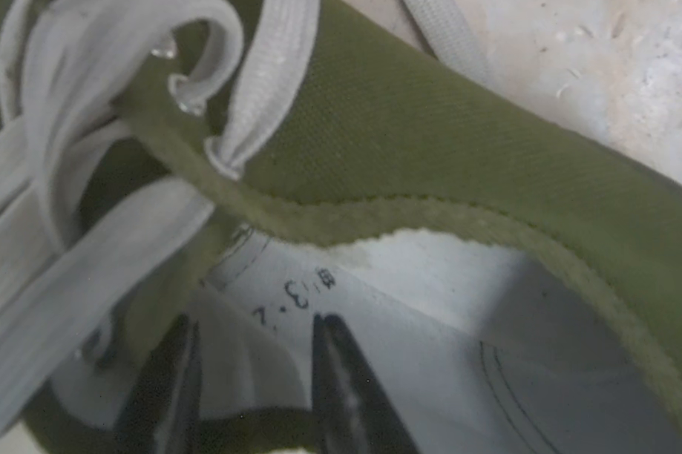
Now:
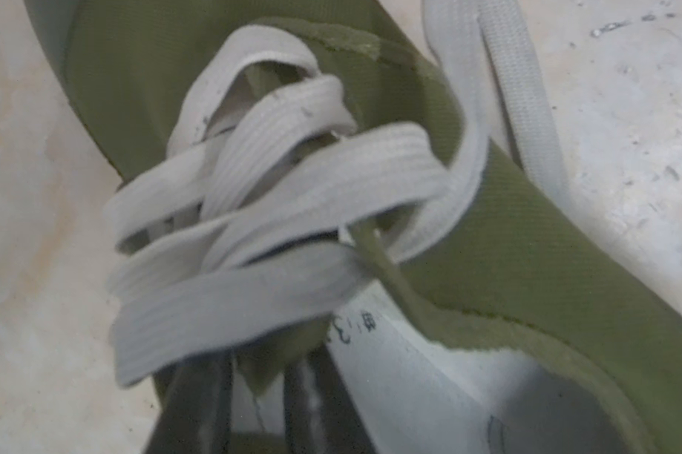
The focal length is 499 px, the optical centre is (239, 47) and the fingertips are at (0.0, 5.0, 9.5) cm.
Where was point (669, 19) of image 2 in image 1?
out of view
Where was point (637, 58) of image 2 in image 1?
out of view
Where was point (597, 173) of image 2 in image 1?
[509, 46]
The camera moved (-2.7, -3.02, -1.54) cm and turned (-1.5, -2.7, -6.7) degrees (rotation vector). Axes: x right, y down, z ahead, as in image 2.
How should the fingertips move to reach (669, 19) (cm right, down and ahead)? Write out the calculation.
Same point in image 1: out of view, so can't triangulate
Estimated depth ≈ 13.9 cm
Right of the camera = (x - centre x) · depth / focal length = (669 - 239) · 13.9 / 499 = 12.0 cm
Down from the camera = (y - centre y) · depth / focal length = (19 - 47) · 13.9 / 499 = -0.8 cm
From the fingertips = (right, down, depth) - fingertips = (12.0, -0.8, 13.9) - (0.0, 5.0, 9.5) = (12.0, -5.8, 4.4) cm
Would closing now pinch that exact spot? no
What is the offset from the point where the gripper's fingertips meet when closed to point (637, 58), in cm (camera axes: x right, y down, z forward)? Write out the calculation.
Same point in image 1: out of view, so can't triangulate
Estimated depth ≈ 14.2 cm
Right of the camera = (x - centre x) · depth / focal length = (637 - 239) · 14.2 / 499 = 11.3 cm
Down from the camera = (y - centre y) · depth / focal length = (58 - 47) · 14.2 / 499 = 0.3 cm
From the fingertips = (right, down, depth) - fingertips = (11.3, 0.3, 14.2) - (0.0, 5.0, 9.5) = (11.3, -4.7, 4.7) cm
Would closing now pinch that exact spot? no
